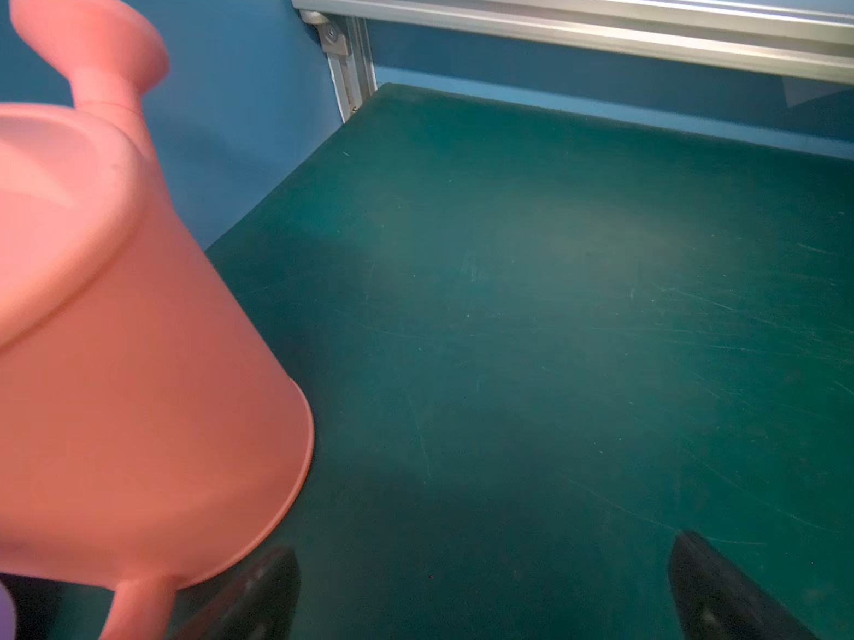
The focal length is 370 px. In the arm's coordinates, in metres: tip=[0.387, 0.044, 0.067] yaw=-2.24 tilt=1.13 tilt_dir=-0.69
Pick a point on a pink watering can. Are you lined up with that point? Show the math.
Pink watering can: at (137, 427)
Where the gripper would land if it went straight down: (470, 591)
Error right in the image ≈ -0.078 m
Error up in the image ≈ 0.021 m
Image right, in the arm's axes = (cos(yaw), sin(yaw)) = (cos(-2.24), sin(-2.24)) = (-0.620, -0.784)
Image up, in the arm's axes = (-sin(yaw), cos(yaw)) = (0.784, -0.620)
Move = error right × image right + error up × image up = -0.078 × (-0.620, -0.784) + 0.021 × (0.784, -0.620) = (0.065, 0.048) m
Target = tip + move = (0.387, 0.044) + (0.065, 0.048) = (0.452, 0.092) m
Length of the move = √(0.065² + 0.048²) = 0.081 m
Lined up (within 0.02 m)? 0.081 ≥ 0.02, so no
